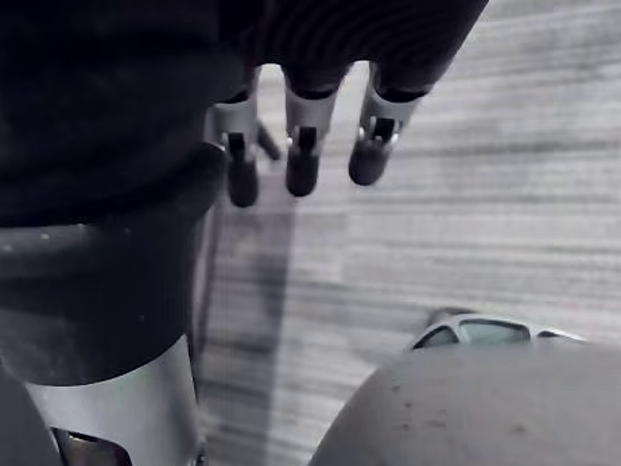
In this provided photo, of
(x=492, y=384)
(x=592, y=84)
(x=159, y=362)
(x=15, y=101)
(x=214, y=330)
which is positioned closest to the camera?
(x=15, y=101)

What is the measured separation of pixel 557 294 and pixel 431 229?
18.1 cm

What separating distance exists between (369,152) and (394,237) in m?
0.500

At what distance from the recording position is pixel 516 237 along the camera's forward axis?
0.588 meters

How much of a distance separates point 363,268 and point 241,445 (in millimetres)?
359

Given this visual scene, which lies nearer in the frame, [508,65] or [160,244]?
[160,244]

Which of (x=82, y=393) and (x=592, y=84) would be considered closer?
(x=82, y=393)

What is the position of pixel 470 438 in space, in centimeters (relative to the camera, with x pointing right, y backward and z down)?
(3.4, -8.6, 4.3)

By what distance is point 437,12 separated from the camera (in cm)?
8.3

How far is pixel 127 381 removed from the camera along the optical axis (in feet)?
0.207

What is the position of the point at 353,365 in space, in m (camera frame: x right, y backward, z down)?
(0.067, -0.630, 0.207)

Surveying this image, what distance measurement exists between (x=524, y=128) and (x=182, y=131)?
0.660 metres

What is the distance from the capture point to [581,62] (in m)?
0.610

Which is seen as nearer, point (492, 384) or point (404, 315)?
point (492, 384)

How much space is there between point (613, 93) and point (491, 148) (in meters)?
0.161

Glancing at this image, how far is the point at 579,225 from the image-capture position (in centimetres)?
56.4

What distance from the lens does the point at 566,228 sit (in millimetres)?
568

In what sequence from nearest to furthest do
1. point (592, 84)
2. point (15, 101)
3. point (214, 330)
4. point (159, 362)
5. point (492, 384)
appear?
point (15, 101) → point (159, 362) → point (492, 384) → point (592, 84) → point (214, 330)

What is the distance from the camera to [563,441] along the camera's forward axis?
0.085 m

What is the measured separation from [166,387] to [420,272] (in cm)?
58.7

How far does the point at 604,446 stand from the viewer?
3.29 inches

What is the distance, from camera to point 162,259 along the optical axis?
0.199ft

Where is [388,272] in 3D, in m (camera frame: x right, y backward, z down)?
(0.121, -0.642, 0.062)
